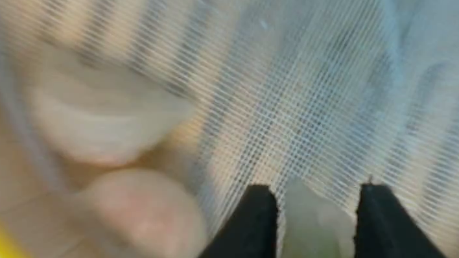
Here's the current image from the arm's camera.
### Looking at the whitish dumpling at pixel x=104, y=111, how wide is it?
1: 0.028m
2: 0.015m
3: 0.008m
1

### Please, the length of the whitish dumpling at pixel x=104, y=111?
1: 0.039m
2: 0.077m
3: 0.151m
1

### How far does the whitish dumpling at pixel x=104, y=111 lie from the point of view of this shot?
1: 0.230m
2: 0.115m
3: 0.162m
3

